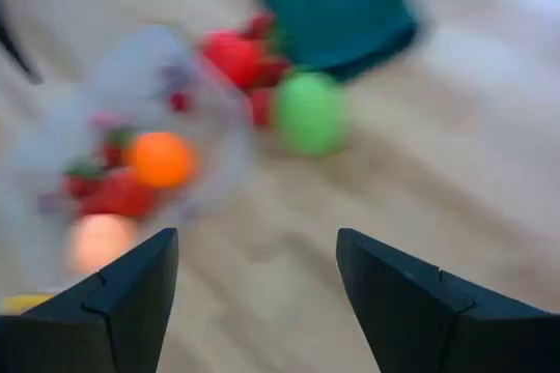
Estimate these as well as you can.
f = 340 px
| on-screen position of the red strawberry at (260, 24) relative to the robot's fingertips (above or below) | above |
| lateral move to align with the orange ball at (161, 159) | left 3 inches |
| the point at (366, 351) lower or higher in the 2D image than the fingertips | lower |
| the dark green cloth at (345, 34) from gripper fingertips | 10 inches |
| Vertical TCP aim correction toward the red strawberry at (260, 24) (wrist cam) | up |
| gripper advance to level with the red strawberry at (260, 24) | 10 inches |
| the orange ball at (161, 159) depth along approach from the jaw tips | 7 inches |
